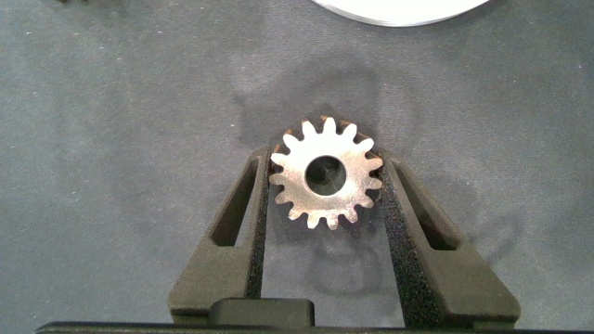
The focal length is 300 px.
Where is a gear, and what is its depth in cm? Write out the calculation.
Position in the image: (330, 147)
Edges: (324, 217), (328, 117)
Size in the image = √((328 - 324)² + (217 - 117)²) = 100 px
Real size ≈ 3.9 cm
Distance = focal length × real size / size in the image = 300 × 3.9 / 100 = 11.7 cm
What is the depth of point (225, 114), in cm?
12.8
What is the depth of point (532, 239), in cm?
14.5
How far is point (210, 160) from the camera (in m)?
0.132
